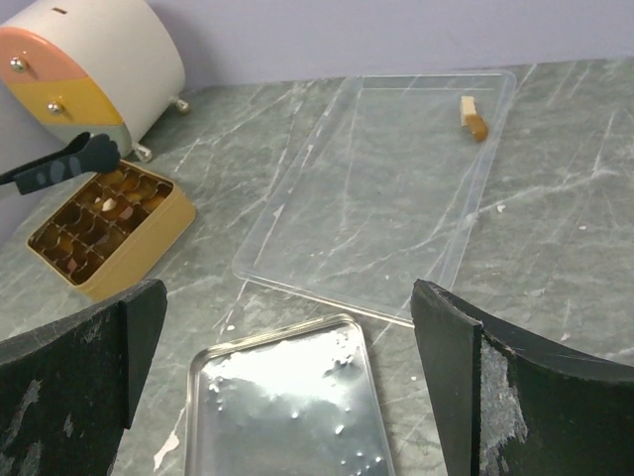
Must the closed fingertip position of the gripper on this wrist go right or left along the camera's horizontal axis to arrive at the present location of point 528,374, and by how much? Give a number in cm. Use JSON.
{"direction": "right", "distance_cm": 4.6}

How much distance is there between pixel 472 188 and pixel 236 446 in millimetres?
360

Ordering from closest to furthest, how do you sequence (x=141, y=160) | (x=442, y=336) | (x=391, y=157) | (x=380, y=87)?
1. (x=442, y=336)
2. (x=391, y=157)
3. (x=380, y=87)
4. (x=141, y=160)

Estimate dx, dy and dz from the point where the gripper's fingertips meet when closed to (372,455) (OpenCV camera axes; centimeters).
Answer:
(5.6, 16.0, 20.3)

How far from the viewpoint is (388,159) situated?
1.812 ft

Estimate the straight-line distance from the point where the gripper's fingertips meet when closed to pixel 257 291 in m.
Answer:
0.349

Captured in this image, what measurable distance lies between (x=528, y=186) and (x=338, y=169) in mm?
228

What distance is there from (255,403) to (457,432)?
1.101 feet

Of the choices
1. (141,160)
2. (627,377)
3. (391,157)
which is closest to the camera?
(627,377)

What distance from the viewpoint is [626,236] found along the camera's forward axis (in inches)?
15.72

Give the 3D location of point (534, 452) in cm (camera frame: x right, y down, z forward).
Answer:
(3.6, 3.5, 7.2)

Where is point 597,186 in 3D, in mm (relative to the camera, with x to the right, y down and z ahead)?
(283, -52, 439)

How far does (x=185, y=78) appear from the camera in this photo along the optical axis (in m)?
0.823

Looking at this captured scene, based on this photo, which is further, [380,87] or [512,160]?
[380,87]

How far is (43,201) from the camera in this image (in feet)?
2.505

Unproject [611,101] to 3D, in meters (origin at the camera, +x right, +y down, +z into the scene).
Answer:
(0.339, -0.157, 0.501)

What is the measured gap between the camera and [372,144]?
1.902 feet

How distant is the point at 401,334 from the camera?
40.8 cm

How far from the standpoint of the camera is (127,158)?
2.391ft

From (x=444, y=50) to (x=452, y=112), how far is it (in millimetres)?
108

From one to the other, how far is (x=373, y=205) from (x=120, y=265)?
32.1 cm

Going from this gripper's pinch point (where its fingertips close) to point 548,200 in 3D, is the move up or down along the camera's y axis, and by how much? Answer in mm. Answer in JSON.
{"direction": "up", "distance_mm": 56}

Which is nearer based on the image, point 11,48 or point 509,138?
point 509,138

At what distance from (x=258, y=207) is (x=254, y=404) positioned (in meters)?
0.259

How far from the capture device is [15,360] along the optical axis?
2.89 inches

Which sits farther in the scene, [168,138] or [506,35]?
[168,138]

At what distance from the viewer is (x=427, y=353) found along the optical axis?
0.429 feet
